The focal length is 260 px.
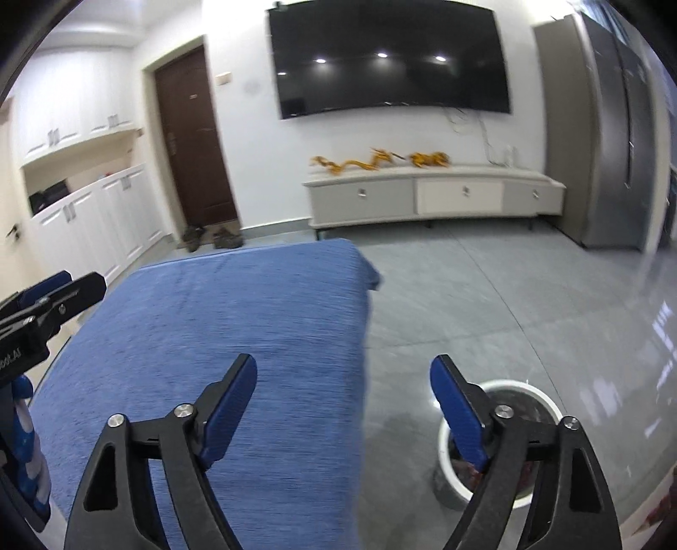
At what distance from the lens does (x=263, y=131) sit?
1.494m

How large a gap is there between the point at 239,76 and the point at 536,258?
2.246 m

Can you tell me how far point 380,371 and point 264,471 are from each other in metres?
0.664

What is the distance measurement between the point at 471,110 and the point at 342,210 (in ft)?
3.893

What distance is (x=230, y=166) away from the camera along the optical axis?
5.394 feet

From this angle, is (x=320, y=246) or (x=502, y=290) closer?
(x=320, y=246)

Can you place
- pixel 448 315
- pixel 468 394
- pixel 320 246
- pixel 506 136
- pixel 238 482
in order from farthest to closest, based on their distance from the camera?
pixel 506 136, pixel 448 315, pixel 320 246, pixel 238 482, pixel 468 394

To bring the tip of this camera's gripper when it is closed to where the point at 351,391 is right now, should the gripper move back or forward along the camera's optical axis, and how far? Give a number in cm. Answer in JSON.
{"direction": "forward", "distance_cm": 11.7}

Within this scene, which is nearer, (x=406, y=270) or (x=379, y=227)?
(x=406, y=270)

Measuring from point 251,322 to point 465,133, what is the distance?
6.029 ft

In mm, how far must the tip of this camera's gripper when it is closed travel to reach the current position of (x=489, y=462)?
87

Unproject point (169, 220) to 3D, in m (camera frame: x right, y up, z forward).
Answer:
(-1.863, 0.736, 2.304)

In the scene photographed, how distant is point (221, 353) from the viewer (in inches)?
11.40

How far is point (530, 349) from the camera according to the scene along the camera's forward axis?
2.437 ft

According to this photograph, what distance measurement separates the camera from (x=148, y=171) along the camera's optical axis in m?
1.973

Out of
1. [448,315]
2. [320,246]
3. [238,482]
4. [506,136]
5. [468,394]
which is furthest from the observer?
[506,136]

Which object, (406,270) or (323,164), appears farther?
(323,164)

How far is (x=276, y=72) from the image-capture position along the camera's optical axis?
118.6cm

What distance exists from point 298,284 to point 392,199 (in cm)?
124.5

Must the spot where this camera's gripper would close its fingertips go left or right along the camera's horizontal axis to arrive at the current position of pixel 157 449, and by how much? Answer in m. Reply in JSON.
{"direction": "left", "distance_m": 0.058}

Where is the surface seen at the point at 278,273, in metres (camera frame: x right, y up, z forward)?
(-0.109, 0.025, 0.432)

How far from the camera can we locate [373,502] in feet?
1.501

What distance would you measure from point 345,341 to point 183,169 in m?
2.884

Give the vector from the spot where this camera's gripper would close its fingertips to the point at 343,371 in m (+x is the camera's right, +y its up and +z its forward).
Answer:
(-0.001, -0.048, 0.127)

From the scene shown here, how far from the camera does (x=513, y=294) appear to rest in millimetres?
1001

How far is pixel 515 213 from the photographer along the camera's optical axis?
1.449 m

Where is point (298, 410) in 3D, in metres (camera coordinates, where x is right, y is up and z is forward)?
(-0.040, -0.111, 0.219)
